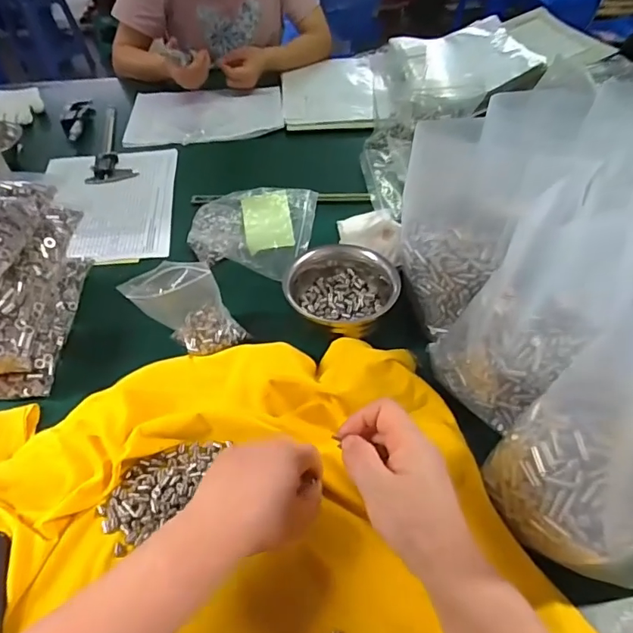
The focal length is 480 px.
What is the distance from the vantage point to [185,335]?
1.702ft

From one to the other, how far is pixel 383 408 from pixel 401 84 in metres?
0.693

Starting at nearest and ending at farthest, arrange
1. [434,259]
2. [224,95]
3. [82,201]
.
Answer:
1. [434,259]
2. [82,201]
3. [224,95]

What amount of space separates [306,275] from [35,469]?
0.341 meters

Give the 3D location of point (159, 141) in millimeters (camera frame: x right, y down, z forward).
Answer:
(-286, -317, 876)

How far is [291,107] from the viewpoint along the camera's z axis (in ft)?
3.137

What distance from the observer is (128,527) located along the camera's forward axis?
40.3 centimetres

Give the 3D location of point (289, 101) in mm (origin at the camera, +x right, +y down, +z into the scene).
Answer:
(-54, -435, 974)

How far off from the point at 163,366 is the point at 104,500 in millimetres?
139

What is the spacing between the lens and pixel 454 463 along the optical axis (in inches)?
16.35

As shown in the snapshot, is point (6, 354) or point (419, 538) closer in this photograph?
point (419, 538)

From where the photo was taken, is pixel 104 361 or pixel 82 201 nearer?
pixel 104 361

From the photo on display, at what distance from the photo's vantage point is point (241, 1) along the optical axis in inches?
41.68

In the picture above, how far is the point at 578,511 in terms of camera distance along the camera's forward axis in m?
0.322

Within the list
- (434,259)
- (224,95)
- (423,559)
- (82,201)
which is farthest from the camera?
(224,95)

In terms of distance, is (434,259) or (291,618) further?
(434,259)

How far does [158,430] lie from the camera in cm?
43.9

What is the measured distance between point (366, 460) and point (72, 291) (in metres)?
0.446

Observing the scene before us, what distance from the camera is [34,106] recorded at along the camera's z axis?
96.4 centimetres

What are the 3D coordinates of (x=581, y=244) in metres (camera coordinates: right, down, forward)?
(0.231, -0.063, 0.419)

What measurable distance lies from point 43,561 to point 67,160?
67.8 cm

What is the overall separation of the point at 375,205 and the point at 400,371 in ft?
1.037

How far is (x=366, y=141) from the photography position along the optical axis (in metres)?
0.821
